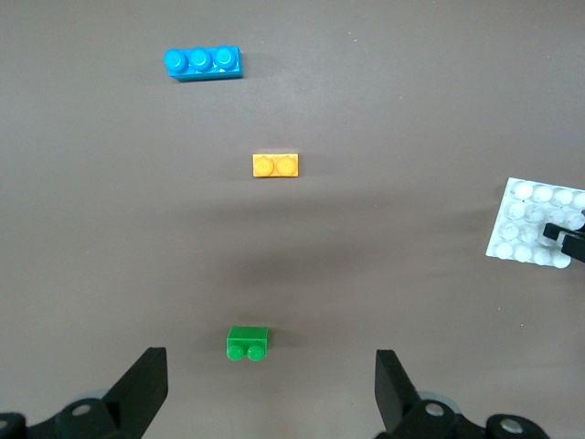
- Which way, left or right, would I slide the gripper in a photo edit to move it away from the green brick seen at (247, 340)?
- Right.
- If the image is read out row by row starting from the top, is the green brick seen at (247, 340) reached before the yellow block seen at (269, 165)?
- No.
